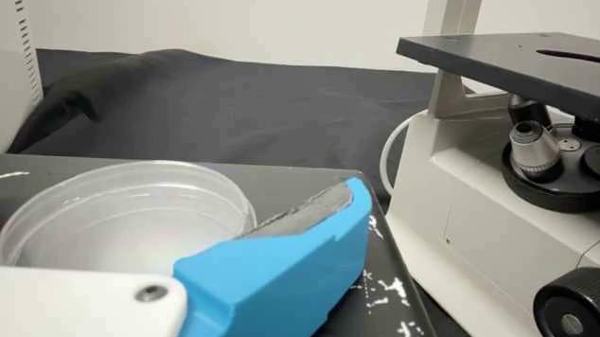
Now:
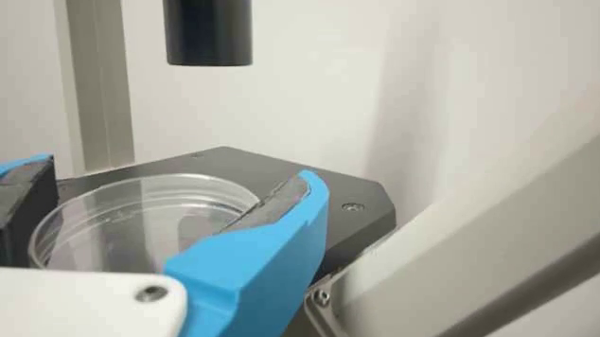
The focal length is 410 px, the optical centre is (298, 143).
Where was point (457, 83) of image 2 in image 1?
out of view
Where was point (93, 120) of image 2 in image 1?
out of view
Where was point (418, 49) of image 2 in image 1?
out of view
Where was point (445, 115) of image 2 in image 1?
out of view
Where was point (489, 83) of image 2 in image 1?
out of view
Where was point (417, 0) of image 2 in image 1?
out of view
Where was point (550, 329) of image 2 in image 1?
out of view
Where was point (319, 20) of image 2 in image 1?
out of view
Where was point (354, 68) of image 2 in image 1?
out of view
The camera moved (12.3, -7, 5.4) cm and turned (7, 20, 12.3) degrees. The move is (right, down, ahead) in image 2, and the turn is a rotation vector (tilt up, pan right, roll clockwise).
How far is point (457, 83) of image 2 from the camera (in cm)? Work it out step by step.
Same point in image 1: out of view, so can't triangulate
Depth ~ 36.7 cm
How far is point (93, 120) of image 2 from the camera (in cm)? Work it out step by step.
Same point in image 1: out of view, so can't triangulate
Depth ~ 28.5 cm
